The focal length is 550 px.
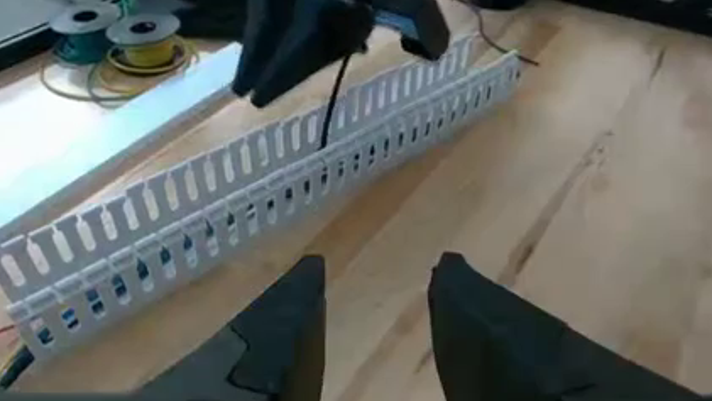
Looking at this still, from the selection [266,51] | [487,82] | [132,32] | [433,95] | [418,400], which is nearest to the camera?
[418,400]

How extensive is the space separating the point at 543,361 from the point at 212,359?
0.039m

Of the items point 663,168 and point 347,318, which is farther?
point 663,168

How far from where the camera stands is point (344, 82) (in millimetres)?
498

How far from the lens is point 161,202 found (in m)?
0.321

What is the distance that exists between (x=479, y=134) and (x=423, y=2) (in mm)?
168

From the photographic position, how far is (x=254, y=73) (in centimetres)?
34.5

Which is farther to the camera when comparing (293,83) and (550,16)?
(550,16)

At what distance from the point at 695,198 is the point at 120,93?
0.467 metres

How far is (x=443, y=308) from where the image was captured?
93mm

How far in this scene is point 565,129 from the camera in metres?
0.451

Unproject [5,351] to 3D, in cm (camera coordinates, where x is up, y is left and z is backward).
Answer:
(-8.3, 19.2, -28.9)

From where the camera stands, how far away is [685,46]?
56.0 cm

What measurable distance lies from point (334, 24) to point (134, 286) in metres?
0.191

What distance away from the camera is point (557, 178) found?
406mm

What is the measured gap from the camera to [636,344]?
0.307 metres

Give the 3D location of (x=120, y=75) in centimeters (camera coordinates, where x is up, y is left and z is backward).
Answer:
(11.8, 22.3, -50.1)

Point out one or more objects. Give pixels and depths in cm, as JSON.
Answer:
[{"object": "thin dark stick", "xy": [332, 100], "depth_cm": 37.7}]
